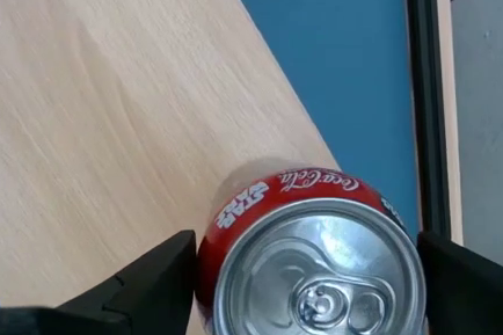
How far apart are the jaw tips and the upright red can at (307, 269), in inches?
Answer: 0.8
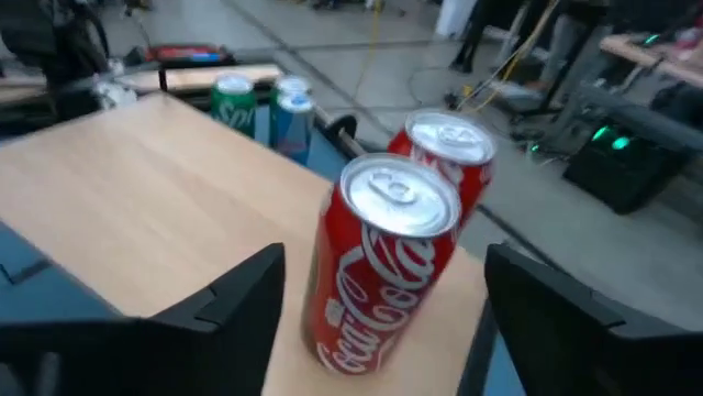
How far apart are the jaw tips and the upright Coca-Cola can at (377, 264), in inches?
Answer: 1.3
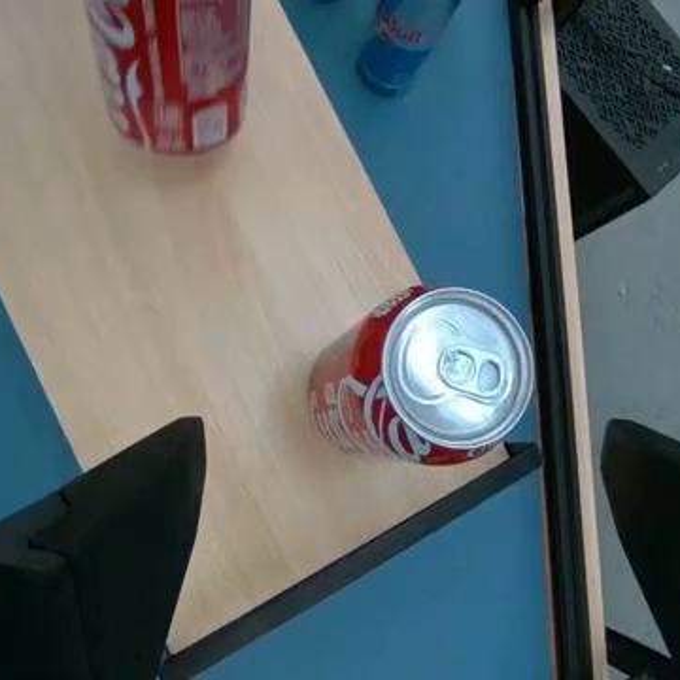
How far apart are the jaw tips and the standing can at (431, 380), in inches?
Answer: 3.6
